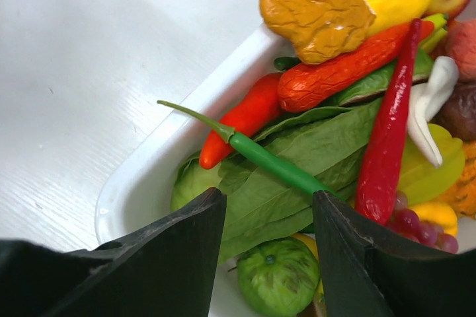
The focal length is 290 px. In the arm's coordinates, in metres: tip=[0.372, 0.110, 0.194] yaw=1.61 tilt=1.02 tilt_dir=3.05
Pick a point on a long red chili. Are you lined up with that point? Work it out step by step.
Long red chili: at (379, 177)
Spot straight below the gripper: (249, 192)
Gap right in the image ≈ 0.093 m
Gap up in the image ≈ 0.011 m
Image right, in the arm's axes = (cos(yaw), sin(yaw)) = (cos(1.61), sin(1.61)) = (-0.039, 0.999)
Image up, in the arm's axes = (-sin(yaw), cos(yaw)) = (-0.999, -0.039)
Move = gap right * image right + gap up * image up = 0.093 * (-0.039, 0.999) + 0.011 * (-0.999, -0.039) = (-0.015, 0.092) m
Goal = tip + move = (0.372, 0.110) + (-0.015, 0.092) = (0.357, 0.202) m
Distance to move = sqrt((-0.015)^2 + 0.092^2) = 0.093 m
Lined up (within 0.02 m)? 0.093 >= 0.02, so no
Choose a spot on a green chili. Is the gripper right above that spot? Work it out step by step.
Green chili: at (291, 174)
Spot straight below the gripper: (249, 192)
Gap right in the image ≈ 0.030 m
Gap up in the image ≈ 0.013 m
Image right, in the arm's axes = (cos(yaw), sin(yaw)) = (cos(1.61), sin(1.61)) = (-0.039, 0.999)
Image up, in the arm's axes = (-sin(yaw), cos(yaw)) = (-0.999, -0.039)
Move = gap right * image right + gap up * image up = 0.030 * (-0.039, 0.999) + 0.013 * (-0.999, -0.039) = (-0.014, 0.029) m
Goal = tip + move = (0.372, 0.110) + (-0.014, 0.029) = (0.358, 0.139) m
Distance to move = sqrt((-0.014)^2 + 0.029^2) = 0.032 m
Lined up (within 0.02 m)? 0.032 >= 0.02, so no
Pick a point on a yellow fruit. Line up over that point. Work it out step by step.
Yellow fruit: at (435, 212)
Spot straight below the gripper: (249, 192)
Gap right in the image ≈ 0.166 m
Gap up in the image ≈ -0.017 m
Image right, in the arm's axes = (cos(yaw), sin(yaw)) = (cos(1.61), sin(1.61)) = (-0.039, 0.999)
Image up, in the arm's axes = (-sin(yaw), cos(yaw)) = (-0.999, -0.039)
Move = gap right * image right + gap up * image up = 0.166 * (-0.039, 0.999) + (-0.017) * (-0.999, -0.039) = (0.011, 0.166) m
Goal = tip + move = (0.372, 0.110) + (0.011, 0.166) = (0.383, 0.276) m
Distance to move = sqrt(0.011^2 + 0.166^2) = 0.166 m
Already lined up (within 0.02 m)? 0.166 >= 0.02, so no
